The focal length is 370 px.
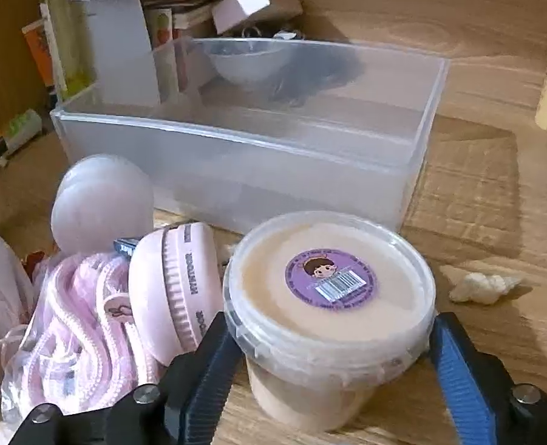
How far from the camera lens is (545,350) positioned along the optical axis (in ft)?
0.450

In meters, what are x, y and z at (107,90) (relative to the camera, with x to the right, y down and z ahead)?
(-0.138, -0.104, 0.270)

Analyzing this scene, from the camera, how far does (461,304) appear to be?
0.168 m

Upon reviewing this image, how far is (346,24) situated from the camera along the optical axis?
358mm

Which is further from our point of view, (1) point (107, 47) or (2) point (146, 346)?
(1) point (107, 47)

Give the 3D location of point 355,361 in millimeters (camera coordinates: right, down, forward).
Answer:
(21, 37, 92)

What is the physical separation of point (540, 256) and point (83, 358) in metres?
0.247

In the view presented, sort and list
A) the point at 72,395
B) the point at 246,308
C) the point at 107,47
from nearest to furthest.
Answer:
1. the point at 246,308
2. the point at 72,395
3. the point at 107,47

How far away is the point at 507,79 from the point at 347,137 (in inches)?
7.62

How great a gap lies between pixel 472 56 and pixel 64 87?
465 mm

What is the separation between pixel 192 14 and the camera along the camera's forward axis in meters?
0.334

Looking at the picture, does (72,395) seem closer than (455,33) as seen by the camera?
Yes

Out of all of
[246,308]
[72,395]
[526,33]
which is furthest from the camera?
[526,33]

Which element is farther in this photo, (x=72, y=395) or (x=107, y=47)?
(x=107, y=47)

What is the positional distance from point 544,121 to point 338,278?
1.005 ft

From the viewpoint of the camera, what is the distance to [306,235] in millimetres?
129

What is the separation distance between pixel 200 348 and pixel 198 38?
30.8 cm

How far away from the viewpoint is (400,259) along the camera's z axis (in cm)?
11.9

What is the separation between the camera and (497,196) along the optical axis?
0.223 m

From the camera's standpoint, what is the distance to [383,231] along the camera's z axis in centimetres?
12.7

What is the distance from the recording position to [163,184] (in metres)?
0.228

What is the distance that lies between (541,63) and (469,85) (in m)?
0.083

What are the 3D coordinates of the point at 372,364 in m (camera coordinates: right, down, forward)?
(0.025, 0.038, 0.092)
